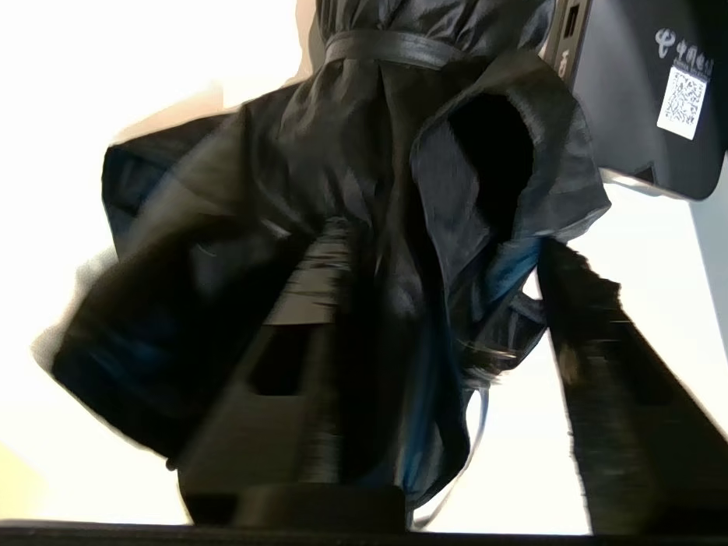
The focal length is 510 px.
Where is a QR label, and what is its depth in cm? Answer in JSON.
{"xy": [687, 88], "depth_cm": 21.4}
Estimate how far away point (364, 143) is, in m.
0.13
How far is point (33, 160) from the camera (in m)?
0.25
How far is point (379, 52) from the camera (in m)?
0.13
